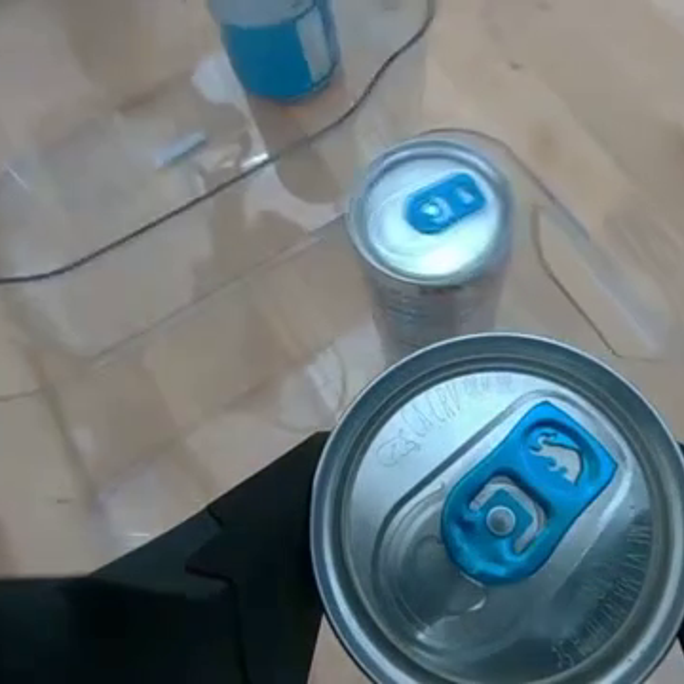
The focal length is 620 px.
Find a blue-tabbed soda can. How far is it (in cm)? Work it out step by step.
Position in the image: (280, 31)
Opposite edges: (227, 51), (339, 51)
Span in the image = 339 − 227 = 112 px
True span ≈ 6.2 cm
Depth = focal length × true span ÷ span in the image = 620 × 6.2 ÷ 112 = 34.3 cm
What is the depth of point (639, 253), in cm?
33.3
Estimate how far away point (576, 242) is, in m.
0.336
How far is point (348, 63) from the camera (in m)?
0.381
